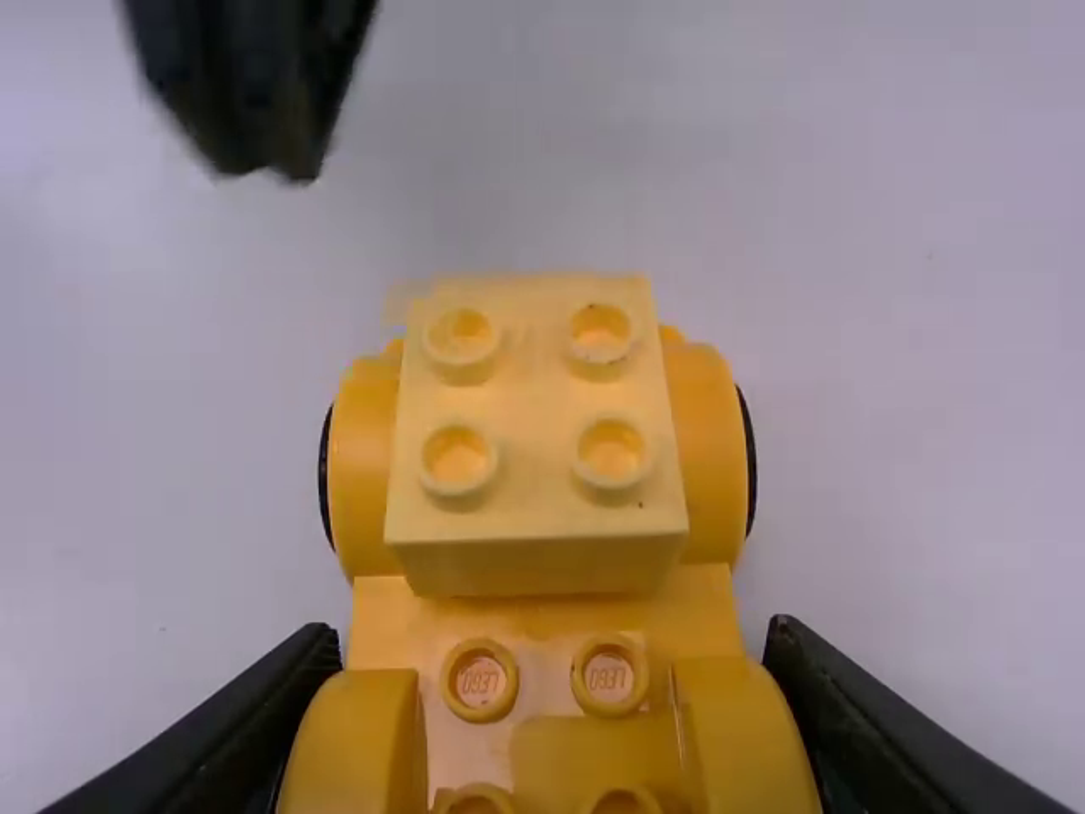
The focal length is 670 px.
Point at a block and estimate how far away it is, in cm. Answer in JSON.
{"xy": [536, 475], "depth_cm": 7.4}
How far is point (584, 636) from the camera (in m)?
0.082
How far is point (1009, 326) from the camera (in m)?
0.131
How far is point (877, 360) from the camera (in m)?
0.128
